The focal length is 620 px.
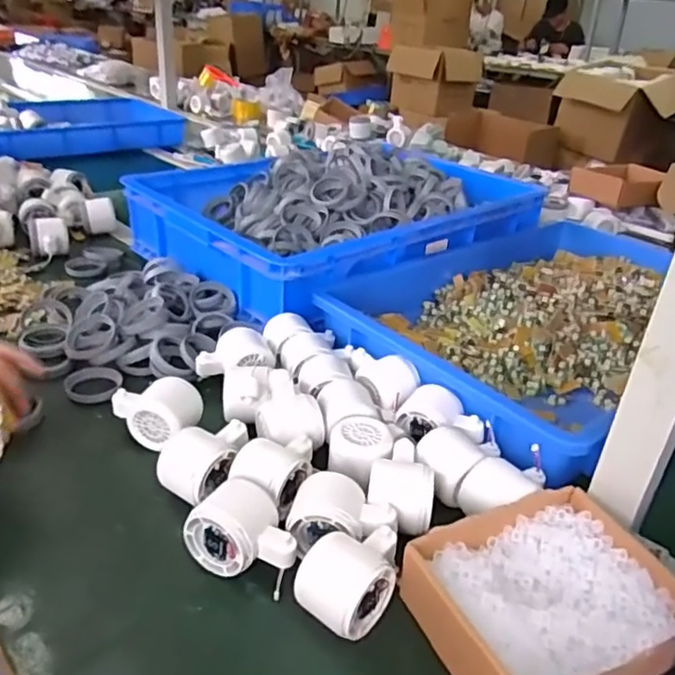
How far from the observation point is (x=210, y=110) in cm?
214.8

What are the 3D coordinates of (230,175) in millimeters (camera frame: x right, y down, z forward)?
(-181, -275, 1060)

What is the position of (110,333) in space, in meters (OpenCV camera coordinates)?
(-0.275, -0.005, 0.755)

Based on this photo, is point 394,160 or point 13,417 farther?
point 394,160

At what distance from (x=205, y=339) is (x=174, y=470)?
0.244 m

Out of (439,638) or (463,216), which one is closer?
(439,638)

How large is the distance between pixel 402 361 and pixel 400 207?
1.213 feet

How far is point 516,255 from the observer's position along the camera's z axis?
40.29 inches

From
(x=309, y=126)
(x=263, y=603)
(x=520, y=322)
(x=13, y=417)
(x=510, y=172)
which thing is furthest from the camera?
(x=309, y=126)

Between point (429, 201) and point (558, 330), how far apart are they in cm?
30.9

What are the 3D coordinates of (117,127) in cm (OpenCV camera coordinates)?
(-56.9, -54.4, 161.5)

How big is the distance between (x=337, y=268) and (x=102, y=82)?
226.5 cm

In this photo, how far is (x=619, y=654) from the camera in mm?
398

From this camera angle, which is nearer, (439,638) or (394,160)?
(439,638)

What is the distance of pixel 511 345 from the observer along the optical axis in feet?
2.551

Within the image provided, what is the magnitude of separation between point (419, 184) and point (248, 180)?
29.6 centimetres

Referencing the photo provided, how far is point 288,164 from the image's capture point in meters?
1.028

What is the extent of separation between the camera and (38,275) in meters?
0.942

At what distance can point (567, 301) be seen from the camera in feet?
2.696

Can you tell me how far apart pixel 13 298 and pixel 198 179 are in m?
0.351

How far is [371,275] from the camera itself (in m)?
0.857

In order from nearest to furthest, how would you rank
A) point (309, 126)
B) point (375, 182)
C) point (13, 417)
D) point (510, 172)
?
point (13, 417) → point (375, 182) → point (510, 172) → point (309, 126)

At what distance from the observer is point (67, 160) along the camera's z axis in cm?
145.9
